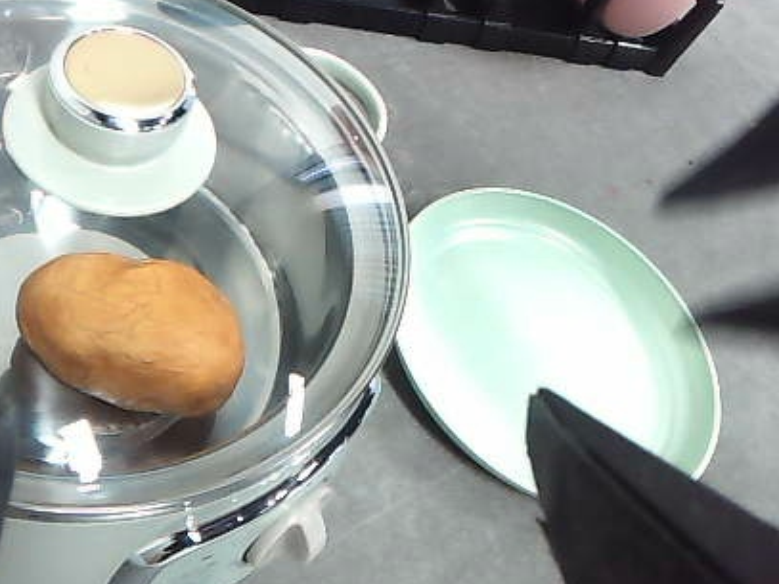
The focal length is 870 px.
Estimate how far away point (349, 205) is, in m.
0.368
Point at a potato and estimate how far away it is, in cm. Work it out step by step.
Location: (138, 334)
Endpoints: (17, 319), (241, 346)
Size in the image = √((241 - 17)² + (346 - 319)²) = 226 px
True size ≈ 8.8 cm
Depth = focal length · true size / size in the image = 870 · 8.8 / 226 = 33.9 cm
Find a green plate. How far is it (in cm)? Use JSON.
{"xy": [531, 295], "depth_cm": 54.1}
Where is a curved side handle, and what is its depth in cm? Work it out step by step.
Location: (333, 66)
Endpoints: (322, 49), (387, 125)
Size in the image = √((387 - 322)² + (125 - 49)²) = 100 px
True size ≈ 5.0 cm
Depth = focal length · true size / size in the image = 870 · 5.0 / 100 = 43.5 cm
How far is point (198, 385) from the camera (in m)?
0.339
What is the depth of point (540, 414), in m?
0.120
